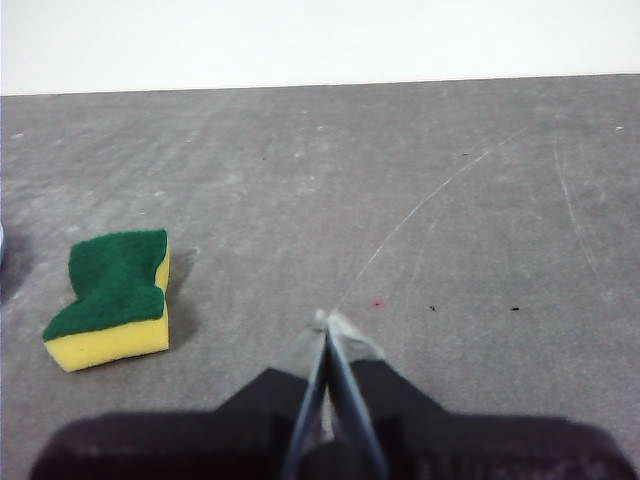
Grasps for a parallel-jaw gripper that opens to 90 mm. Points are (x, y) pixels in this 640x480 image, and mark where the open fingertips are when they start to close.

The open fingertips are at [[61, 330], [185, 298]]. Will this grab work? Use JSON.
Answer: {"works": true}

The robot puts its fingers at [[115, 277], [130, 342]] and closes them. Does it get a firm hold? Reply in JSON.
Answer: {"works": false, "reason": "too_narrow"}

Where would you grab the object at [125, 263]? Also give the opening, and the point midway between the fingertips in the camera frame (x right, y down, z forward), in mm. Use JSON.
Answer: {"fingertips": [[41, 353], [187, 309]], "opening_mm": 89, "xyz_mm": [-136, 59, 292]}

